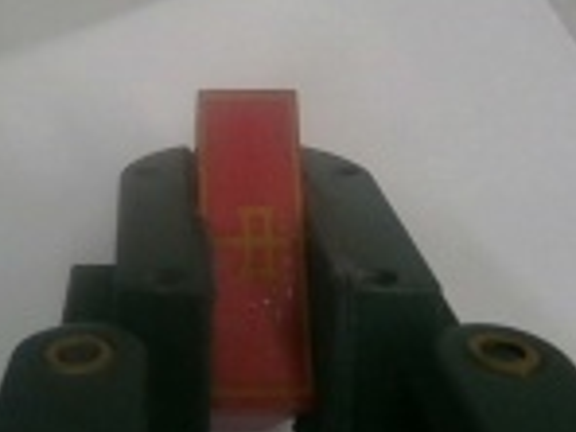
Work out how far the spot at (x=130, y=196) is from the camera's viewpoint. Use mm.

93 mm from the camera.

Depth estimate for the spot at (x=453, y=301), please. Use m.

It's about 0.127 m away.

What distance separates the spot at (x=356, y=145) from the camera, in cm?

Roughly 13.3 cm from the viewpoint.

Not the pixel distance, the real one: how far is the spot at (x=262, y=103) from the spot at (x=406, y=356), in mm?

About 34 mm apart.

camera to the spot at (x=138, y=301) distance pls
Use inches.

Estimated at 3.0 in.

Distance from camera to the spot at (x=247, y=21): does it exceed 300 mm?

No.

